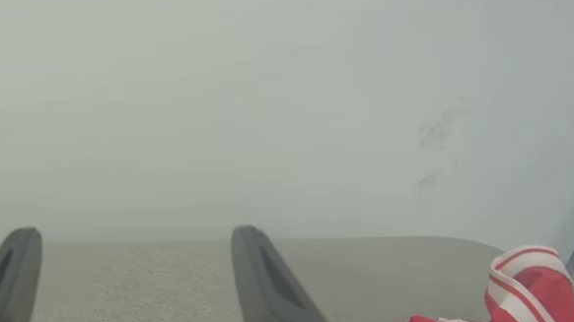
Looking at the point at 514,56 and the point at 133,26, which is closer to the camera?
the point at 133,26

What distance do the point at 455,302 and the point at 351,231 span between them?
370 mm

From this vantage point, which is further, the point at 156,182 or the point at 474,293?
the point at 156,182

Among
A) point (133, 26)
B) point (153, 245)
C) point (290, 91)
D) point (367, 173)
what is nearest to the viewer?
point (153, 245)

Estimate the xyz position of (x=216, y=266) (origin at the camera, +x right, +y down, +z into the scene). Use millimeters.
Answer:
(-66, 101, 461)

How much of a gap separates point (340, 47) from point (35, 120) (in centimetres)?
43.3

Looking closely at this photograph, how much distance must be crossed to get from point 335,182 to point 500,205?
401mm

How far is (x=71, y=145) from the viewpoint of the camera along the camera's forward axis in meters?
0.575

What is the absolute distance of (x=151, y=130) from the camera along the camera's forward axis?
24.65 inches

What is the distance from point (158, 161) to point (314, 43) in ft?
0.886

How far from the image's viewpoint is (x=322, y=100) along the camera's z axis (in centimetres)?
75.4

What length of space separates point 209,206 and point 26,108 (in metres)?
0.296

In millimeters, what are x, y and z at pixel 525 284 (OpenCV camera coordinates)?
(134, 72, 314)

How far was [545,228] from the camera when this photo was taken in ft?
3.804

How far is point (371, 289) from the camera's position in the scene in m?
0.488

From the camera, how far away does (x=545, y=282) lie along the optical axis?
1.034 feet

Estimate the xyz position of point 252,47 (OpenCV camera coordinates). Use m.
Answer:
(-0.047, -0.150, 0.669)

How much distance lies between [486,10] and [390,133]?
9.12 inches

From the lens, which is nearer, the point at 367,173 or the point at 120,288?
the point at 120,288

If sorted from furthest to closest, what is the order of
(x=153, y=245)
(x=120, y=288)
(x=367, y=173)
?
(x=367, y=173)
(x=153, y=245)
(x=120, y=288)

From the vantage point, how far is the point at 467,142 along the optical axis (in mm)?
942

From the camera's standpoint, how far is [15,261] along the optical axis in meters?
0.081

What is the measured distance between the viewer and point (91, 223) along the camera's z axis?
619 mm
